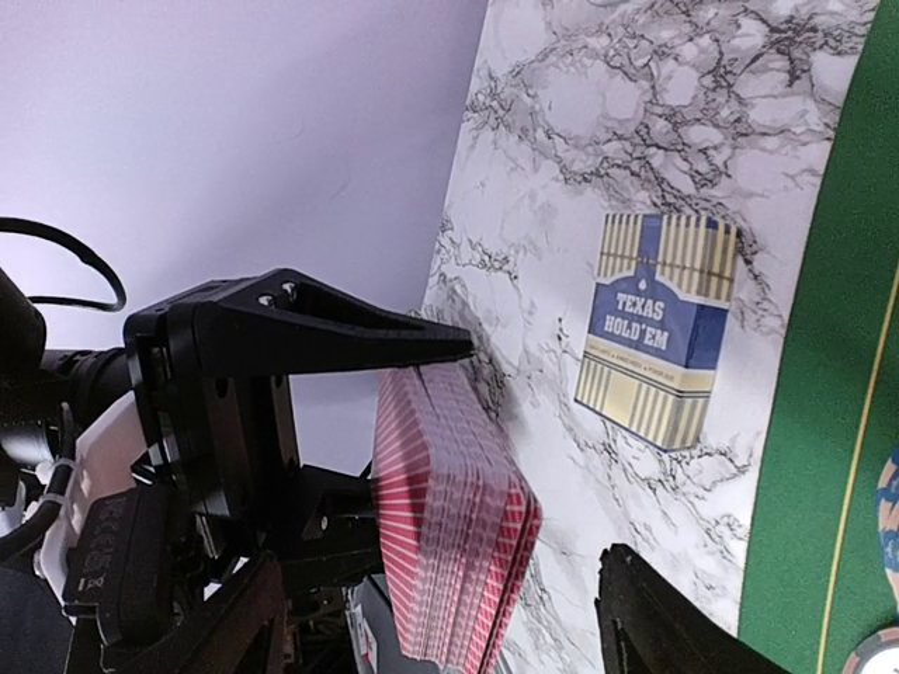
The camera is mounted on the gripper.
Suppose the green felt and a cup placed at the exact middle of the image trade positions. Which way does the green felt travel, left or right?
left
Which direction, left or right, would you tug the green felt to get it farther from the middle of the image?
right
